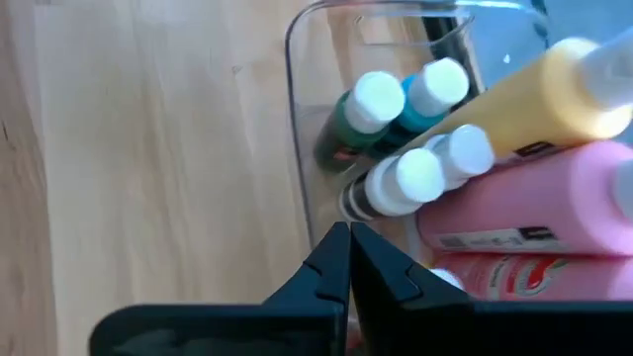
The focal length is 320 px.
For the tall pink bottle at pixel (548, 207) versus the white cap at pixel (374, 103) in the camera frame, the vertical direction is down.
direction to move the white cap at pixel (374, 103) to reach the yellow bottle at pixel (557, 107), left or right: right
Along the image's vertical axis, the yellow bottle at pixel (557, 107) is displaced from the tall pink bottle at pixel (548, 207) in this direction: up.
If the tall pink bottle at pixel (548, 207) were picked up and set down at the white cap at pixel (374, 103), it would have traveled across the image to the left.
